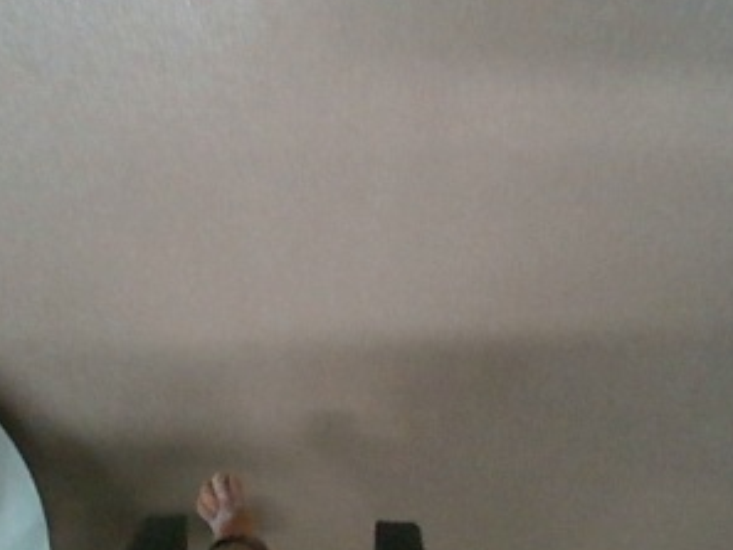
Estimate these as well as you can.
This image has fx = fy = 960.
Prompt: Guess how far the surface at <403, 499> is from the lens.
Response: 22.8 cm

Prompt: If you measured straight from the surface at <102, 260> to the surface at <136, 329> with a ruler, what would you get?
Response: 1.8 cm

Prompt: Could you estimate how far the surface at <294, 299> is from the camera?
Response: 21.4 cm

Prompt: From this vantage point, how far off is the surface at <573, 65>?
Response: 19.5 cm

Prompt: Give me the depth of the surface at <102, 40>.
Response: 19.8 cm

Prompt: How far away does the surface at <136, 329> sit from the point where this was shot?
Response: 21.8 cm

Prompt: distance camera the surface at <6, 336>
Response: 22.0 cm

